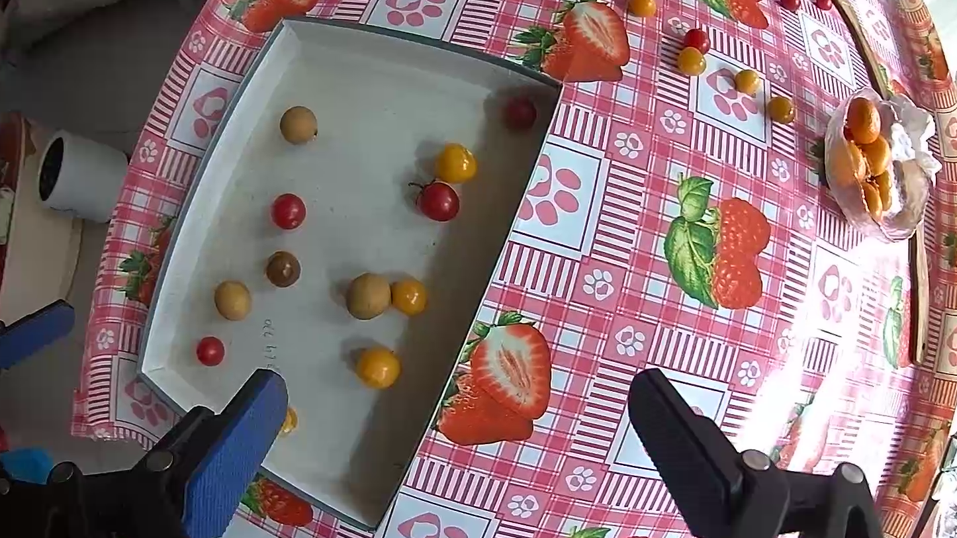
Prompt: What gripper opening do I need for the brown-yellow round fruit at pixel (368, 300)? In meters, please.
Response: 0.026 meters

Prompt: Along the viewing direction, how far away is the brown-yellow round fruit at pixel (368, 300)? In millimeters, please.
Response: 225 millimeters

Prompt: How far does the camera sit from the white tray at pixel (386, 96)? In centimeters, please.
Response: 26.2 centimeters

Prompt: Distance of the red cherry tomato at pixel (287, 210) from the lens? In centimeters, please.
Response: 24.0 centimeters

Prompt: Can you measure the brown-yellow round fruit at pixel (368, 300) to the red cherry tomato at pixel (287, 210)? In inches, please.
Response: 3.1 inches

